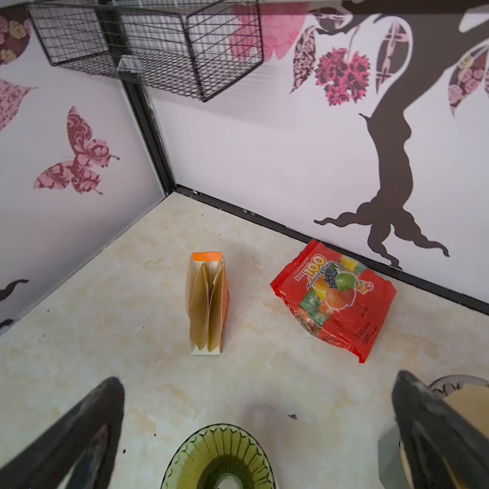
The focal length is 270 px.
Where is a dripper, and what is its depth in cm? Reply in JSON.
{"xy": [219, 459], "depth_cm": 28.5}
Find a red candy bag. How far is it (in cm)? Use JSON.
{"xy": [334, 296], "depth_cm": 45.6}
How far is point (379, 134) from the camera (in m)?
0.442
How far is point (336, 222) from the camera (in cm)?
58.6
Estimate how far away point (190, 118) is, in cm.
64.4
